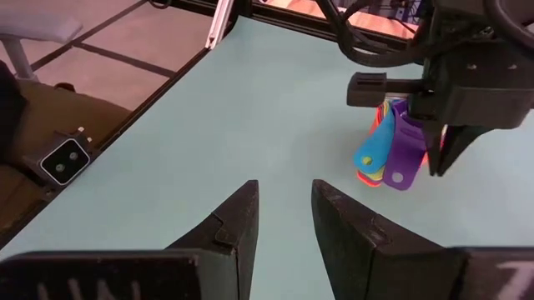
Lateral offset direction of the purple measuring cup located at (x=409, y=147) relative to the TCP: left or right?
Right.

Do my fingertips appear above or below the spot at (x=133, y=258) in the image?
Above.

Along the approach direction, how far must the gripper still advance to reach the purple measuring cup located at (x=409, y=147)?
170 millimetres.

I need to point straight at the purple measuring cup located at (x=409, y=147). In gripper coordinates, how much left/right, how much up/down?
Right by 139 millimetres, down by 41 millimetres.

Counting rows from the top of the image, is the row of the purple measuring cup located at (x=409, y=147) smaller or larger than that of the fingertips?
Smaller.

